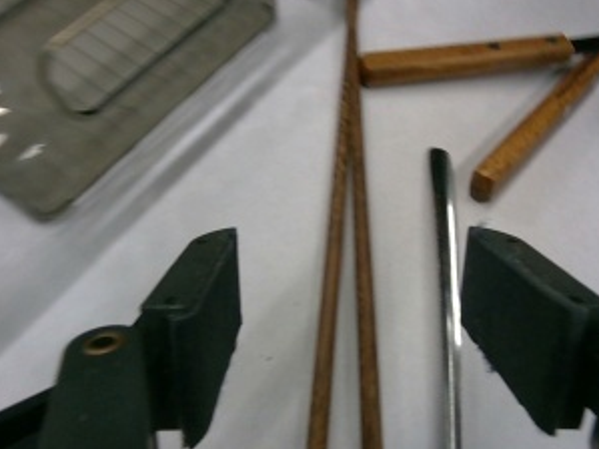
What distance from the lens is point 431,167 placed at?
0.18 meters

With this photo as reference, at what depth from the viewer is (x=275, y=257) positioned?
168 millimetres

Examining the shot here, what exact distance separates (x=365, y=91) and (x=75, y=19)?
0.12 m

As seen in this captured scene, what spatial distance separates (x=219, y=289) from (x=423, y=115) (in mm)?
149

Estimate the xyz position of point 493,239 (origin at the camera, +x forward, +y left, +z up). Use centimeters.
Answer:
(9.0, -4.1, -0.3)

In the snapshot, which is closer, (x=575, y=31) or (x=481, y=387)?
(x=481, y=387)

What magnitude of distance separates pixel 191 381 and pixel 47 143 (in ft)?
0.38

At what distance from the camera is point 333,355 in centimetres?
15.2

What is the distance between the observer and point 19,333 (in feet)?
0.51

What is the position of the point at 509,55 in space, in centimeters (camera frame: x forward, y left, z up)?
(19.4, -9.6, 7.7)

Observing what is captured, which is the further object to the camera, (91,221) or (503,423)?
(91,221)

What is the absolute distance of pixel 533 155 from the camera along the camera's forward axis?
0.616 ft

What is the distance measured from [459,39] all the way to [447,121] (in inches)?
2.14

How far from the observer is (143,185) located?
0.596 ft

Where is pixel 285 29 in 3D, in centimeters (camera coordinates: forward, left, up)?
(22.1, 0.7, 9.9)

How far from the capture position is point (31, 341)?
15.5cm

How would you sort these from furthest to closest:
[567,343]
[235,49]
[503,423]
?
[235,49] > [503,423] > [567,343]

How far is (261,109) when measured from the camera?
0.652ft

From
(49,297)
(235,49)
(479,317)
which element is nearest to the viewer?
(479,317)

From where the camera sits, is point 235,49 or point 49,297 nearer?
point 49,297

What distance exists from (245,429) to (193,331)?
3.51 inches

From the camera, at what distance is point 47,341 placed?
0.15 metres

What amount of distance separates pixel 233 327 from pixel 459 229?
11.3 cm
